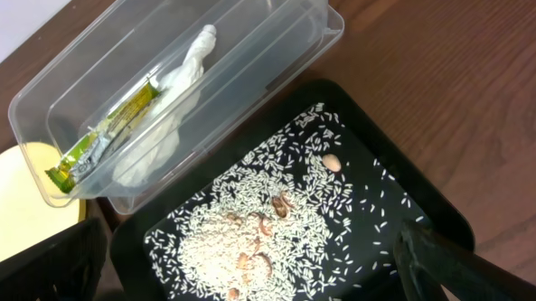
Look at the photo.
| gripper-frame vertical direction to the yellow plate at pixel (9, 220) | Down |
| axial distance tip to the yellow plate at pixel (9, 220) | 8.6 inches |
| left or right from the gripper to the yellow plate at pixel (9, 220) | Left |
